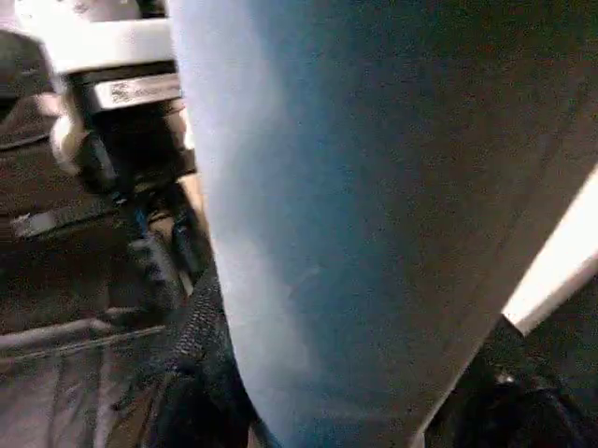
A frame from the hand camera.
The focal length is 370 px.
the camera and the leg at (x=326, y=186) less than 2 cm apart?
No
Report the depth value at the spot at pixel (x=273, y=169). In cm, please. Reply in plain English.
Maybe 4.6 cm.
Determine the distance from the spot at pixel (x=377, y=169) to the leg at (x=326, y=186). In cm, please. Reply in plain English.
Around 0.6 cm, point to point.
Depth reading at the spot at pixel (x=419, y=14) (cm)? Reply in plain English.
About 3.5 cm.
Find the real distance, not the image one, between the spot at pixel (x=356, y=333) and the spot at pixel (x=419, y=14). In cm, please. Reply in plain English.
They're about 4.3 cm apart.
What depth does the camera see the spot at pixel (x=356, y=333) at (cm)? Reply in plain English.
That's 5.7 cm.
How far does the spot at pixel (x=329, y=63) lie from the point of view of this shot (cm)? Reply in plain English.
It's about 3.8 cm away.
